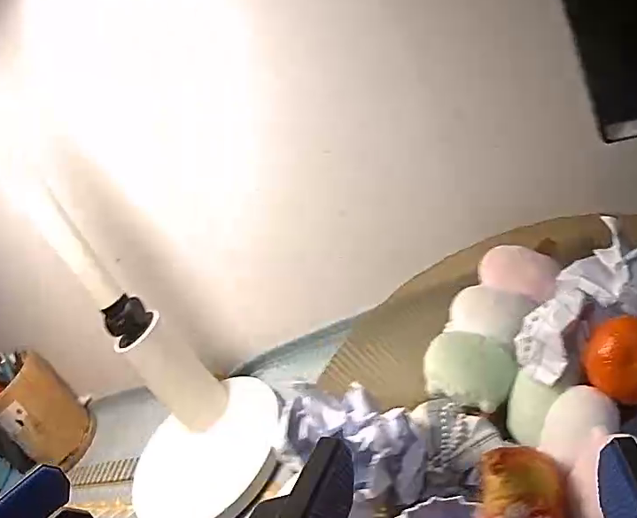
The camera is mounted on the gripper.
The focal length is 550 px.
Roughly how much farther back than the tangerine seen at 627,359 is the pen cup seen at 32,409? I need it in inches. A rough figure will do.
around 13 inches

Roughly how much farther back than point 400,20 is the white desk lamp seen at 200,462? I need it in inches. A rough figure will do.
around 4 inches

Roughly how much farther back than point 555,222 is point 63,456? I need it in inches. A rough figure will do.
around 9 inches

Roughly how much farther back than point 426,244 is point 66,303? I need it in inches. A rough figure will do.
around 5 inches

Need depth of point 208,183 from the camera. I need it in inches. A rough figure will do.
around 16 inches

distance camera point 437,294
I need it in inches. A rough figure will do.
around 14 inches

